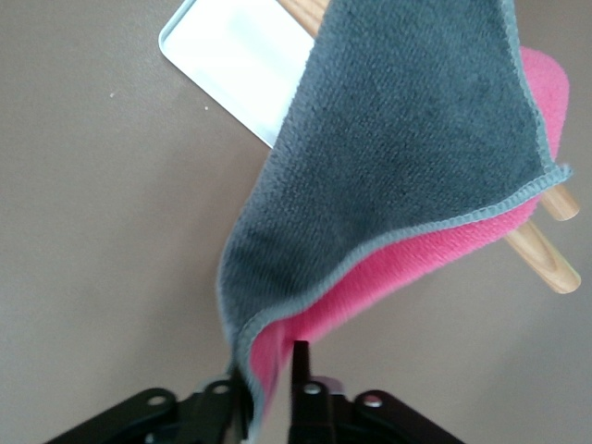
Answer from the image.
[request] please estimate depth for the towel seen at (x=398, y=139)
Measure in centimeters. A rough figure will do. Spell it out.
[reply] fourteen centimetres
[request] What's farther from the viewpoint: the point at (x=172, y=36) or the rods seen at (x=546, y=258)?
[reply] the point at (x=172, y=36)
[request] depth of the point at (x=527, y=233)
Measure in centimeters. A rough figure will do. Spell it out.
[reply] sixteen centimetres
[request] Could you figure out which of the point at (x=93, y=245) and the point at (x=367, y=143) is farther away?
[reply] the point at (x=93, y=245)
[request] Is the distance from the camera to the point at (x=512, y=318) greater than the distance to the point at (x=36, y=30)? Yes or no?
[reply] yes
[request] Looking at this photo, what's the depth of the point at (x=302, y=295), in centimeters? A rough figure will do. Spell it out.
[reply] fifteen centimetres
